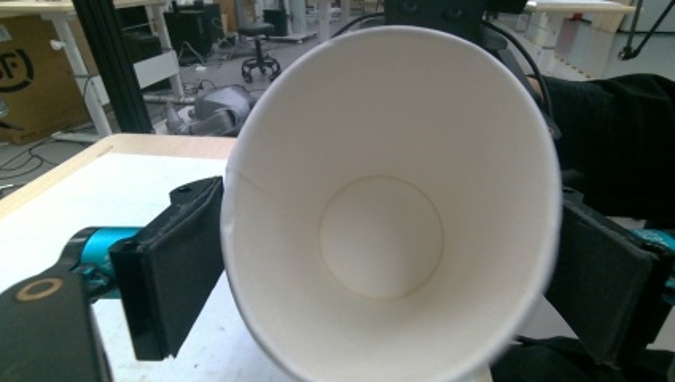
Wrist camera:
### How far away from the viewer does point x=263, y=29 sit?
295.3 cm

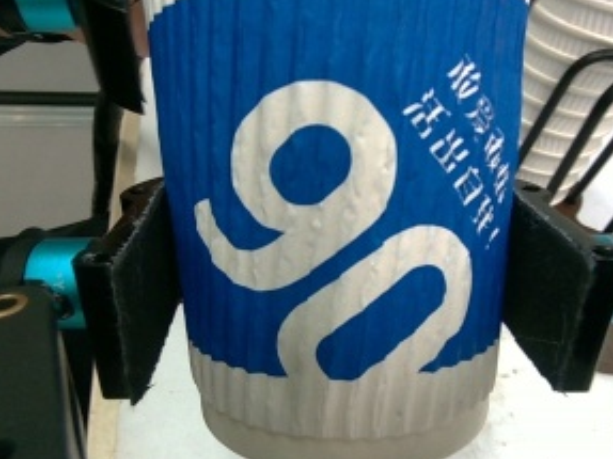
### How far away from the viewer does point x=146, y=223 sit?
8.3 cm

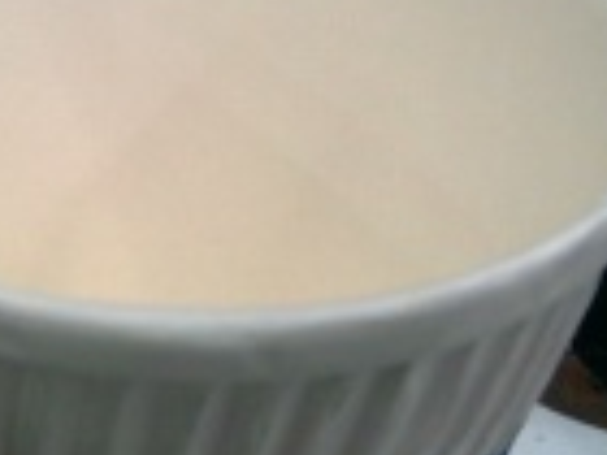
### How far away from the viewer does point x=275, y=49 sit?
10.7 cm

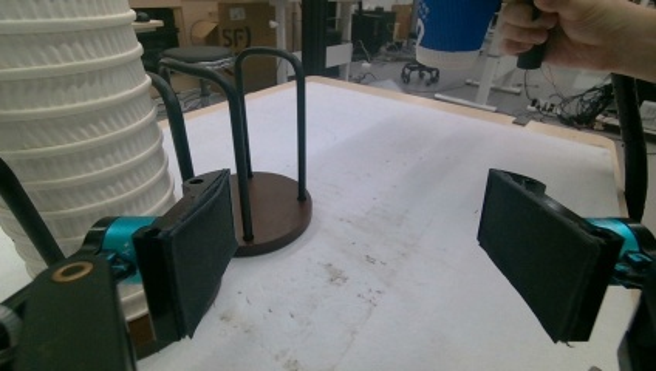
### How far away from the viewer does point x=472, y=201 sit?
32.2 cm

